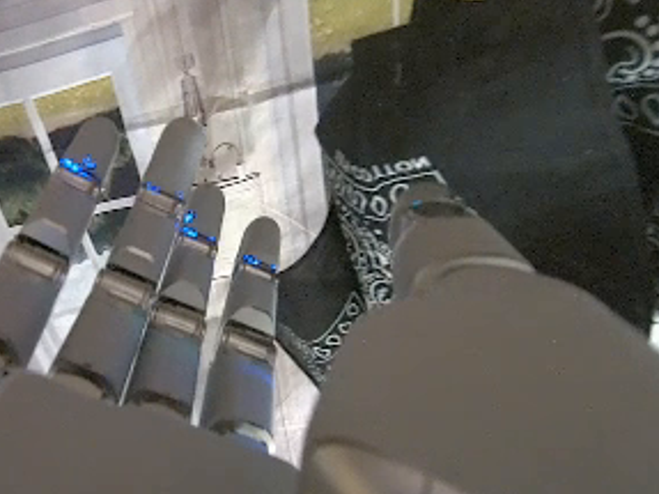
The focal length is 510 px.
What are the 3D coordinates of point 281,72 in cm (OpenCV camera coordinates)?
(-4.9, -14.9, 49.4)

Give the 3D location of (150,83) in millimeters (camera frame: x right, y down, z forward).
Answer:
(-175, -149, 485)

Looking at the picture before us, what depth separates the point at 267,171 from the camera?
0.535 m

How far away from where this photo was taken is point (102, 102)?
481 millimetres

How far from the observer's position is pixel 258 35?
478 millimetres

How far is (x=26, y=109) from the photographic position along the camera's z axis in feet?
1.514

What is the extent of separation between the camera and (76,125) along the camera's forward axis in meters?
0.483

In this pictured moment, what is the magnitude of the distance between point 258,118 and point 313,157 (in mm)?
69

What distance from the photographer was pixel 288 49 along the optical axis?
19.19 inches

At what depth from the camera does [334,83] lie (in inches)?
20.17

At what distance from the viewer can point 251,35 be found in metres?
0.478

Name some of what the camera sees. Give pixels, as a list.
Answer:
- bandana [538,113]
